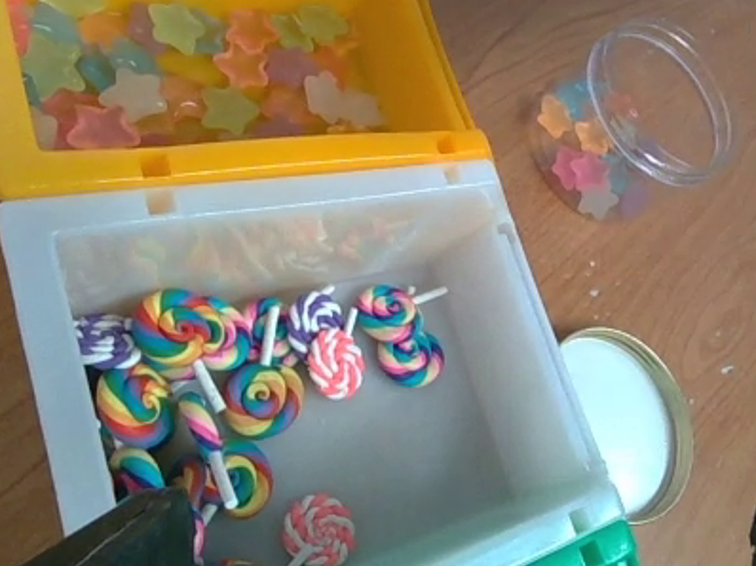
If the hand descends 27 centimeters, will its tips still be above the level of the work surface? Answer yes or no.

no

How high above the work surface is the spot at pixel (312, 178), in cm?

7.7

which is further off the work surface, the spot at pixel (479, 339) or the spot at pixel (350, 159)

spot at pixel (350, 159)

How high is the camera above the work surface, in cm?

25.5

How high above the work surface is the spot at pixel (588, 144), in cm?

2.5

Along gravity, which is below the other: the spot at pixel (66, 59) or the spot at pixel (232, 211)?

spot at pixel (66, 59)

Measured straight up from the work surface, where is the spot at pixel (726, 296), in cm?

0.0

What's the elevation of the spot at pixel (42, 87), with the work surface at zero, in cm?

1.6

